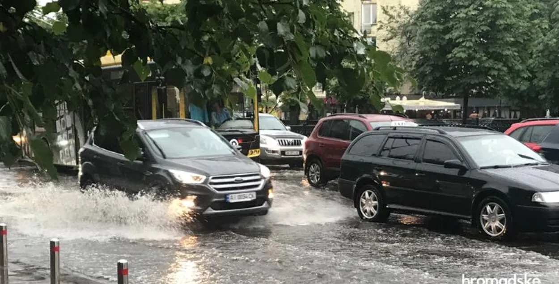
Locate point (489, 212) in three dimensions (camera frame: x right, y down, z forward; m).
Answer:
(2.95, 0.99, 9.58)

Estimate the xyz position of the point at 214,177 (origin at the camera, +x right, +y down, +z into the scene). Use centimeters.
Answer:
(-100, 55, 1046)

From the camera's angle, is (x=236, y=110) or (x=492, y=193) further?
(x=492, y=193)

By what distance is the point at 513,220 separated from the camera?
9.26 m

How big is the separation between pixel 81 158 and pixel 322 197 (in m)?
5.19

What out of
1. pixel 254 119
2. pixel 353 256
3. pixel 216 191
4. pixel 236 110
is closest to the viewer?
pixel 236 110

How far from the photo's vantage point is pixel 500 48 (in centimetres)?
3141

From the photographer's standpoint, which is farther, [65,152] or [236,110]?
[65,152]

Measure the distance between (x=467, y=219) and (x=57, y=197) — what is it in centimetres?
806

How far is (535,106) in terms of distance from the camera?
40.0 meters

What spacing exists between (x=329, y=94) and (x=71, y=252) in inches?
216

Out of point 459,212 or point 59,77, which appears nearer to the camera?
point 59,77

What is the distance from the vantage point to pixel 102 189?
11906mm

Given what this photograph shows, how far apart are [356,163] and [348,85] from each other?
8492 mm

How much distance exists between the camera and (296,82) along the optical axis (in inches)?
136

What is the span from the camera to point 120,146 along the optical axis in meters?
4.08

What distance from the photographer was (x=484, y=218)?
380 inches

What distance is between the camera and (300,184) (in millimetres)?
17641

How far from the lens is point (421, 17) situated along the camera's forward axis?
3372 centimetres

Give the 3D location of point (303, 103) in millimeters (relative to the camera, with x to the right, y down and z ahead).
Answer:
(123, -198, 3504)

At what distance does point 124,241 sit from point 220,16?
6606mm

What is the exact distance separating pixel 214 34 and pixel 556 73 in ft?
109

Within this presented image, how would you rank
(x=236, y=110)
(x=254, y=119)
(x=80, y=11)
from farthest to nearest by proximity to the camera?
(x=254, y=119) → (x=236, y=110) → (x=80, y=11)
